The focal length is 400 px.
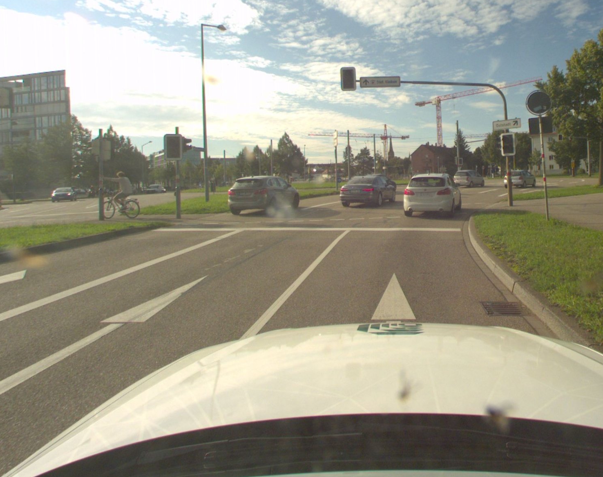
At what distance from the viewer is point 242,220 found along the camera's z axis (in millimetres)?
14867

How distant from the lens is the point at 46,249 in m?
9.91

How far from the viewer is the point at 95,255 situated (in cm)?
921

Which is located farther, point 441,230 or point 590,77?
point 590,77

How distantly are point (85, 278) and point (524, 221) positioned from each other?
30.6 feet

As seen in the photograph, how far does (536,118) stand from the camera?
30.7ft

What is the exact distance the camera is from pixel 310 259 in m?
7.64

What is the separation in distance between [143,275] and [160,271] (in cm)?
36

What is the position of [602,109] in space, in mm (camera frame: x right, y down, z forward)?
(17183, -7063, 18970)

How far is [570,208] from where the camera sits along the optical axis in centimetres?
1258

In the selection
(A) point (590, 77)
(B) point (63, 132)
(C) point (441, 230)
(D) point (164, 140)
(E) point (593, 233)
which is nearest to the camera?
(E) point (593, 233)

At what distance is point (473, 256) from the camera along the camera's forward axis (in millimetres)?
7018

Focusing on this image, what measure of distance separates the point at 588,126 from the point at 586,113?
3272 millimetres

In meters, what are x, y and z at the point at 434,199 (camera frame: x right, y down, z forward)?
(4.49, -1.23, 12.75)

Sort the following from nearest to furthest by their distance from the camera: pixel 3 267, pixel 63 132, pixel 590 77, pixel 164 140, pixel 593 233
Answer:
pixel 593 233, pixel 3 267, pixel 164 140, pixel 590 77, pixel 63 132

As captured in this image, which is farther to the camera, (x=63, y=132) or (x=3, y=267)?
(x=63, y=132)

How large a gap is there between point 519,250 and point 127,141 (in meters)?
83.5

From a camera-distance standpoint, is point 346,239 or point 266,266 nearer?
point 266,266

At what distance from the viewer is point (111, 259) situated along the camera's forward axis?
28.4 feet

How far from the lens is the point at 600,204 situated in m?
12.9

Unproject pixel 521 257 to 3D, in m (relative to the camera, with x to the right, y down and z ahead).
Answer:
(3.49, 0.34, 5.85)

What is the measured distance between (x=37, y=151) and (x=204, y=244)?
6425 centimetres

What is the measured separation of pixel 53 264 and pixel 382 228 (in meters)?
7.22
